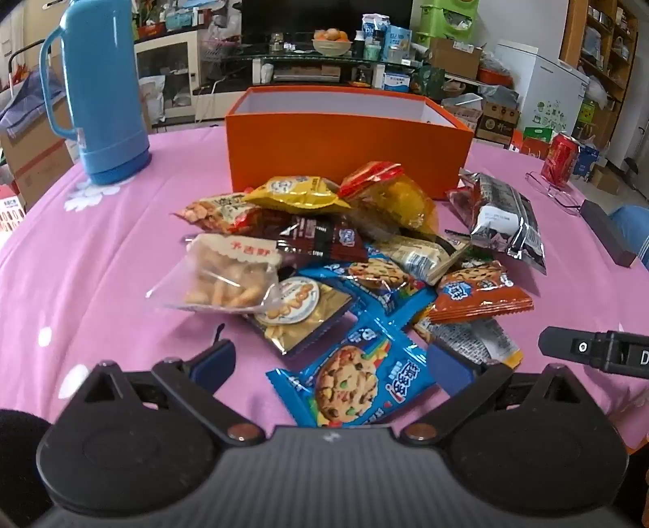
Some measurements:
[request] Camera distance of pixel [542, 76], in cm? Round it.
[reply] about 124 centimetres
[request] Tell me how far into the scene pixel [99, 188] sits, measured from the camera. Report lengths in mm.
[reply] about 358 millimetres
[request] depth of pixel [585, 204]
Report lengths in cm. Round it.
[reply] about 41 centimetres
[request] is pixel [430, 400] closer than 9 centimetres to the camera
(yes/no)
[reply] no
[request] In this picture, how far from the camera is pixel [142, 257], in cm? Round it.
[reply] about 26 centimetres
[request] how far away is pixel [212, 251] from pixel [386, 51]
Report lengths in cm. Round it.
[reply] about 166 centimetres
